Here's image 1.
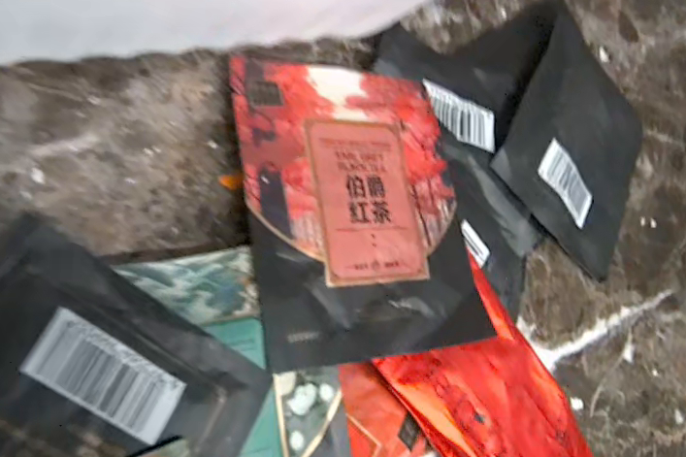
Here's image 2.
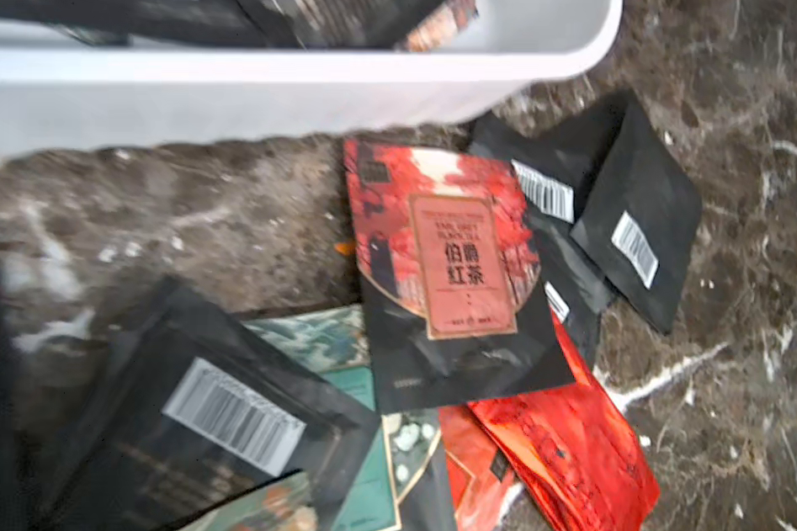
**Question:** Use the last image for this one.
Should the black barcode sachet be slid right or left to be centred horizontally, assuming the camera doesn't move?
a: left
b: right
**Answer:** b: right

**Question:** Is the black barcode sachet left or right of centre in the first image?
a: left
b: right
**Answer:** a: left

